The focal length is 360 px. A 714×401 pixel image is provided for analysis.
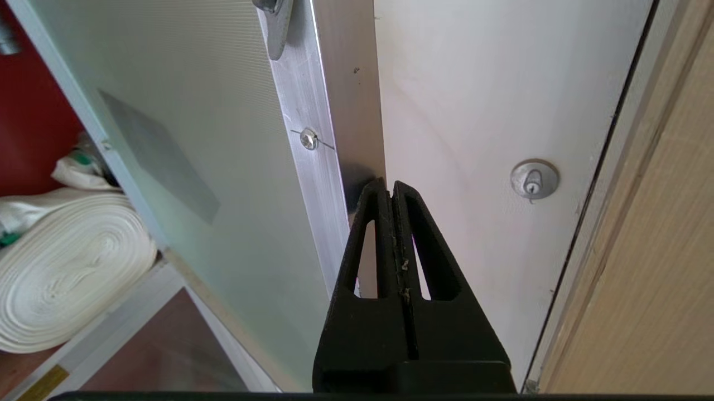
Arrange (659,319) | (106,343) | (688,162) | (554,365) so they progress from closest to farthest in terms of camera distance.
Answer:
(688,162) → (659,319) → (554,365) → (106,343)

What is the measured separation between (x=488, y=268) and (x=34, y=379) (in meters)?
0.698

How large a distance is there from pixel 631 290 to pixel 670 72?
0.516ft

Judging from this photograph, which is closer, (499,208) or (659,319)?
(659,319)

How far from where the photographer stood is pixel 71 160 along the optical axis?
611mm

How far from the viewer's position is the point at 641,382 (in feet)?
1.021

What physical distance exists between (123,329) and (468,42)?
0.728m

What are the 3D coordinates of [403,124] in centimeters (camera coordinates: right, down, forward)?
(5.2, -9.7, 44.2)

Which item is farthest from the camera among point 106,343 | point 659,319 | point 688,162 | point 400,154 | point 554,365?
point 106,343

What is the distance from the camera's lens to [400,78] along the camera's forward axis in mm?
410

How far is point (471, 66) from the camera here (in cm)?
36.8

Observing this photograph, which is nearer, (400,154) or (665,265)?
(665,265)

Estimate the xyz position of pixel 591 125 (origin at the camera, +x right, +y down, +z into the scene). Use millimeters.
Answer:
(222, -76, 347)

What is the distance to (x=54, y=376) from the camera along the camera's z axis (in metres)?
0.570

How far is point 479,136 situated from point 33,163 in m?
0.714

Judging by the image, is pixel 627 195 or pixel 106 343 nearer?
pixel 627 195

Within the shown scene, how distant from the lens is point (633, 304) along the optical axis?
27.1cm

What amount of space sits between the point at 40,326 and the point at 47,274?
81mm

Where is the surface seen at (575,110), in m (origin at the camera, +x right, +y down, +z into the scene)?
(0.206, -0.090, 0.346)

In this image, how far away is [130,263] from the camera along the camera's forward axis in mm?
667

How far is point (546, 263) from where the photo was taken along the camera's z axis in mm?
463

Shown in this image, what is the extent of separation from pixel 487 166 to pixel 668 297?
21.1 centimetres

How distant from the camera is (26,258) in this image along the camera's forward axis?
0.542 m
